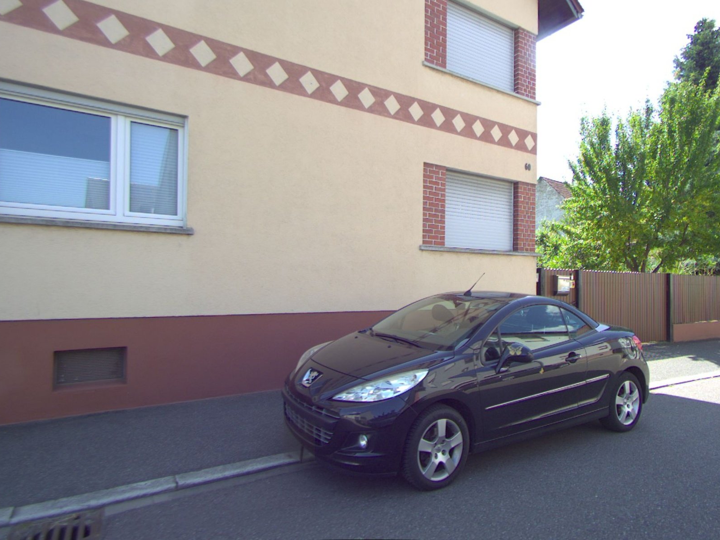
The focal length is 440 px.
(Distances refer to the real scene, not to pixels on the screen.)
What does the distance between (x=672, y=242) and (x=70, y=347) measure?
44.6 feet

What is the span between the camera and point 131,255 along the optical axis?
16.1 ft

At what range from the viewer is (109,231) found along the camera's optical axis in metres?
4.81

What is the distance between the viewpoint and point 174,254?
514 cm

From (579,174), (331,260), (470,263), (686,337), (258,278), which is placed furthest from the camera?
(579,174)

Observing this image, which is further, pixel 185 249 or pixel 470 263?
pixel 470 263

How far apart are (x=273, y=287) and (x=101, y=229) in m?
2.00

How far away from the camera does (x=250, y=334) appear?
5605mm

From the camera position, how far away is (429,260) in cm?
710

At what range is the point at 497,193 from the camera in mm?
8166

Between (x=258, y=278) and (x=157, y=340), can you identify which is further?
(x=258, y=278)

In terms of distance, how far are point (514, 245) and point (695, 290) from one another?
7194 millimetres

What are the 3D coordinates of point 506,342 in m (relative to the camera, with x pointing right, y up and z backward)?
(1.21, -0.58, -3.62)

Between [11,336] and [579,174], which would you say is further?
[579,174]

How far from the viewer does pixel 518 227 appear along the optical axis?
8.23m

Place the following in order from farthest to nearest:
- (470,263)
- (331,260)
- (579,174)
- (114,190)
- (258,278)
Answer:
(579,174)
(470,263)
(331,260)
(258,278)
(114,190)

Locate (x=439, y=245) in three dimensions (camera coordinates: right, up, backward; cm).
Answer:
(129, 38, -713)

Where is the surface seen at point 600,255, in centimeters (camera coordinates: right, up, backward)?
(699, 41, -1265)

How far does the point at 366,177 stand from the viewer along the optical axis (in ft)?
21.2

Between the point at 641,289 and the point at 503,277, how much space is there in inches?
192

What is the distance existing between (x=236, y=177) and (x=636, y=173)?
32.5 feet

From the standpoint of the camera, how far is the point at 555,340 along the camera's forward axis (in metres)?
3.99

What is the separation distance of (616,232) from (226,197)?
10457 millimetres
